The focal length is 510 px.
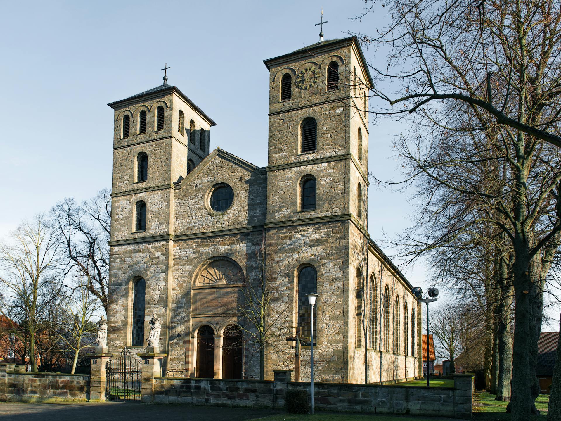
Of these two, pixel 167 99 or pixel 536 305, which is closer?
pixel 536 305

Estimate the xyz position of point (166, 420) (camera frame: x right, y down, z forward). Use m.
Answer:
(-3.21, 5.92, 14.45)

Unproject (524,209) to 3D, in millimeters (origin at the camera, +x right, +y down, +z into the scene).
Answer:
(6959, -21, 14602)

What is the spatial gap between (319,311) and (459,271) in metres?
6.01

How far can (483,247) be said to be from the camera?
2061cm

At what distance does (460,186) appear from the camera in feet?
51.3

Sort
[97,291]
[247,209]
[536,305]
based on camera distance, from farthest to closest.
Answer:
[97,291] → [247,209] → [536,305]

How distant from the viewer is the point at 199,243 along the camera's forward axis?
84.8 ft

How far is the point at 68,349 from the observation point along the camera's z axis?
108ft

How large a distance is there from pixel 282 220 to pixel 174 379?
852 centimetres

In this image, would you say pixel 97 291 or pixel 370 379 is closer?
pixel 370 379

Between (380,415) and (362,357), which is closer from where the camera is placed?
(380,415)

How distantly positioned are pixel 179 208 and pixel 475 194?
55.6 ft

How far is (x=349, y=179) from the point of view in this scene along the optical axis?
22844 millimetres

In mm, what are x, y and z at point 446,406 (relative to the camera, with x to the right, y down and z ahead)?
(4758, 5640, 14742)

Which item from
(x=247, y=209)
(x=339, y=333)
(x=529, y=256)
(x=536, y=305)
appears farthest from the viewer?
(x=247, y=209)

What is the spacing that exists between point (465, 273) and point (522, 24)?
1201 centimetres

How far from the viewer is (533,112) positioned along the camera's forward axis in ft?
42.2

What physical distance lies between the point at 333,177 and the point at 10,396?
16.7 m

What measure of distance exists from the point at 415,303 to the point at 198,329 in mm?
28115

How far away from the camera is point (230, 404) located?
687 inches

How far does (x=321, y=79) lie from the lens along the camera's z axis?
24.7m

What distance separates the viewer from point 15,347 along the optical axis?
4141 centimetres
